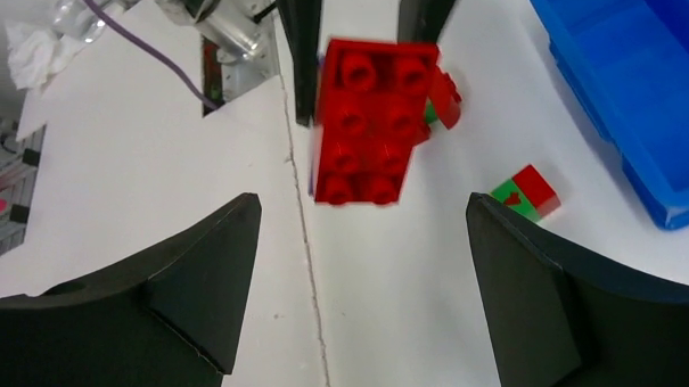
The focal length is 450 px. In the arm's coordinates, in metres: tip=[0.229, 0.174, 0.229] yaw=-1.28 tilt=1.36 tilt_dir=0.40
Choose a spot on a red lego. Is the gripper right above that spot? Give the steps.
Red lego: pixel (374, 121)
Spot straight below the gripper: (370, 213)
Error right in the picture: about 0.014 m
Error up in the picture: about 0.020 m
Picture right, in the arm's axes = (cos(yaw), sin(yaw)) = (cos(-1.28), sin(-1.28)) = (0.287, -0.958)
Picture up, in the arm's axes = (-sin(yaw), cos(yaw)) = (0.958, 0.287)
Move = error right * picture right + error up * picture up = 0.014 * (0.287, -0.958) + 0.020 * (0.958, 0.287) = (0.023, -0.008) m
Goal = tip + move = (0.229, 0.174) + (0.023, -0.008) = (0.252, 0.166) m
Length of the move = sqrt(0.023^2 + (-0.008)^2) = 0.024 m
Lined up (within 0.02 m)? 0.024 >= 0.02, so no
